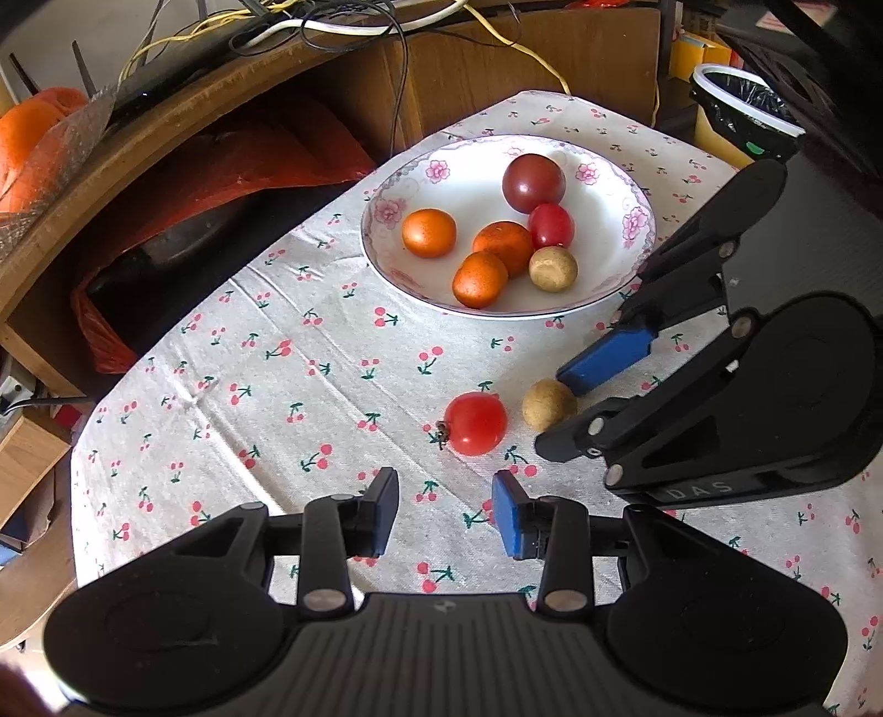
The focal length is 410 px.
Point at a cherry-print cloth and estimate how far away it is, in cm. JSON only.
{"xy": [309, 385], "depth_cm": 21.6}
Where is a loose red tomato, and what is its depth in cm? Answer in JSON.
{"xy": [475, 423], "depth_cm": 17.1}
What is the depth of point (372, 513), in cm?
10.7
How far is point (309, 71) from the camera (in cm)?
40.3
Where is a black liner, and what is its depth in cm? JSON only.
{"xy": [735, 116], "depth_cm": 35.7}
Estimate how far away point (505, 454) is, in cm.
18.5
